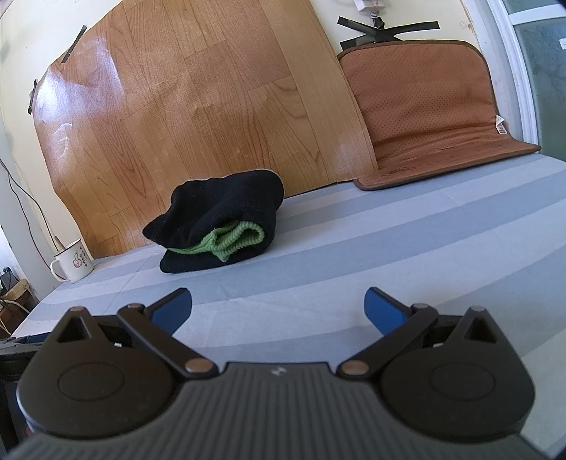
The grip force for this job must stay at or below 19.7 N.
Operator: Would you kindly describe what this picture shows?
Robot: An open black gripper with blue pads faces a striped grey and white surface with a folded dark cloth with green trim, a mug, a leaning wooden board and a brown padded piece.
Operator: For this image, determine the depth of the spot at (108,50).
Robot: About 0.377 meters
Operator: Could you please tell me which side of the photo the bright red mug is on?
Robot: The mug is on the left side, but it is mostly white rather than bright red.
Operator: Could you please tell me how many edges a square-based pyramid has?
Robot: Eight edges
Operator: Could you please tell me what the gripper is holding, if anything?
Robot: The gripper doesn't appear to be holding anything; its jaws are open and empty.
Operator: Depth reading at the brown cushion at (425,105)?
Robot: About 0.378 meters
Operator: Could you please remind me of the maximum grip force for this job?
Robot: The maximum grip force is 19.7 N.
